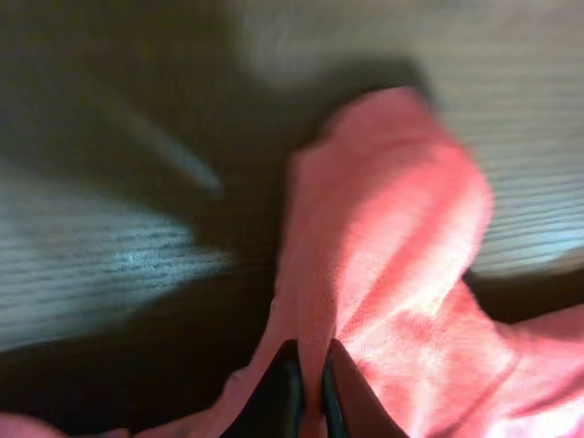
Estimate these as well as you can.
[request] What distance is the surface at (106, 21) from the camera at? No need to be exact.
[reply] About 8 centimeters
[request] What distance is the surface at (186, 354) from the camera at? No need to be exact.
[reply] About 13 centimeters
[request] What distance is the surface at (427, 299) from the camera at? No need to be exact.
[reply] About 12 centimeters
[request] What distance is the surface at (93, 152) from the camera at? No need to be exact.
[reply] About 9 centimeters
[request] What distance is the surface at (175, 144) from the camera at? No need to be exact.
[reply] About 10 centimeters
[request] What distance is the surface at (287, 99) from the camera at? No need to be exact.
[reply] About 10 centimeters
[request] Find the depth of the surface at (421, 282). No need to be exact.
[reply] About 11 centimeters
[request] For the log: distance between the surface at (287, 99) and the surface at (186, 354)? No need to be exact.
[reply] About 8 centimeters
